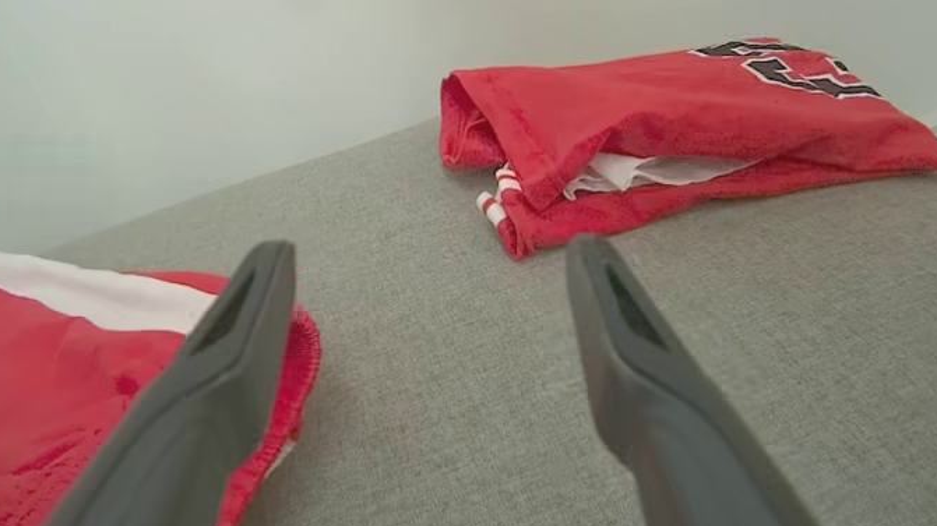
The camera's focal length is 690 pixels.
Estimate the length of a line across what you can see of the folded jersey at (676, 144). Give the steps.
Real size ≈ 22.1 cm
Edge pixels: (452, 169), (914, 119)
Size in pixels = √((914 − 452)² + (169 − 119)²) = 465 px
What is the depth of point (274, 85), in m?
0.597
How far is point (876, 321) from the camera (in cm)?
23.9
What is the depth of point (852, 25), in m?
0.721
